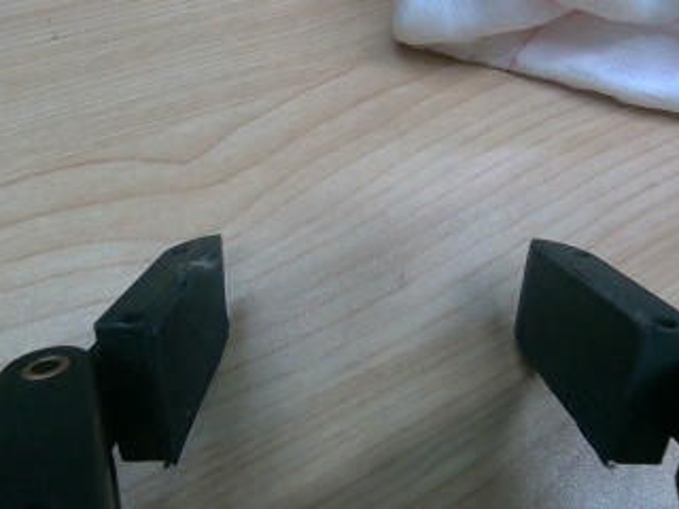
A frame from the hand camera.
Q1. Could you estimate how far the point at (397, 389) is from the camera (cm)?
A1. 9.9 cm

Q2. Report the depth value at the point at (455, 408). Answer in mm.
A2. 97 mm

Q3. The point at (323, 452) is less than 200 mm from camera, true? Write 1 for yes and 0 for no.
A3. 1

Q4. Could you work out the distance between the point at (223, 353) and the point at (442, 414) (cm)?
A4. 4.9 cm

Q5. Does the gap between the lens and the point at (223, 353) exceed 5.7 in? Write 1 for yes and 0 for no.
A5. 0

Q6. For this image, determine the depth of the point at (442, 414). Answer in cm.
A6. 9.6 cm

